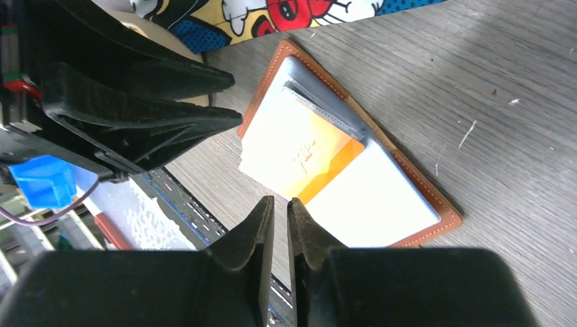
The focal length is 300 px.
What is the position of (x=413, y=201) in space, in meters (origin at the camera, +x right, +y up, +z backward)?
(0.075, -0.020, -0.171)

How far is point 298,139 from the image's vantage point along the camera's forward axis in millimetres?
199

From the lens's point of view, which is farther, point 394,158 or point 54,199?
point 54,199

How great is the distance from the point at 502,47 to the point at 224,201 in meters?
0.29

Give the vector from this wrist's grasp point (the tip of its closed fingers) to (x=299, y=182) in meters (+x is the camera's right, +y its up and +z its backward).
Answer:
(0.014, 0.007, -0.073)

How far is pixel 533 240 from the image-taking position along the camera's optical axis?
0.501 ft

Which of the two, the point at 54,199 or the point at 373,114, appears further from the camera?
the point at 54,199

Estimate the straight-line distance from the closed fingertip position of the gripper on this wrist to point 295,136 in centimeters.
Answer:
6.4

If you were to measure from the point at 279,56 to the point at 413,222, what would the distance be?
136mm

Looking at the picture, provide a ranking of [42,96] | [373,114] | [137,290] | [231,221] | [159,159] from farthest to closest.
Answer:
[231,221], [159,159], [373,114], [42,96], [137,290]

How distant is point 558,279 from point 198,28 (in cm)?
27.9

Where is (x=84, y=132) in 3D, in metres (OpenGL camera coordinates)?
(-0.096, 0.017, -0.140)

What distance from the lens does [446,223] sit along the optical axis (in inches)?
6.78

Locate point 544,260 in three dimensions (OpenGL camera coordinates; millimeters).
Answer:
(137, -49, -154)

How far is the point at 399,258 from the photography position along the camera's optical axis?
0.109ft

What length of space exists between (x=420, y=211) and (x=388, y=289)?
6.10 inches

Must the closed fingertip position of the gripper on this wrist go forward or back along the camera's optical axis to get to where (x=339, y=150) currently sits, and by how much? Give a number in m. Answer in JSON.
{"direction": "forward", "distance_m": 0.038}

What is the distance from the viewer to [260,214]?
0.371 feet

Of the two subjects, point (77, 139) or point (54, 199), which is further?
point (54, 199)

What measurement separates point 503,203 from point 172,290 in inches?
6.97

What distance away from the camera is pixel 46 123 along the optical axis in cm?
13.6

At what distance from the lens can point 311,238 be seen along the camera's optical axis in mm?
90

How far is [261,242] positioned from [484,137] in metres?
0.13

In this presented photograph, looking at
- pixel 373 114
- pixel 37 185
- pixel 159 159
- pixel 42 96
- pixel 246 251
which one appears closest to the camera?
pixel 246 251

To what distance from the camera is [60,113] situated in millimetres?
121

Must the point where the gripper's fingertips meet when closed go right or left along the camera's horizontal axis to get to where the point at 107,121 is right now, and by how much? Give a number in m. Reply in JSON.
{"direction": "left", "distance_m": 0.081}

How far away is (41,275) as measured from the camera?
32mm
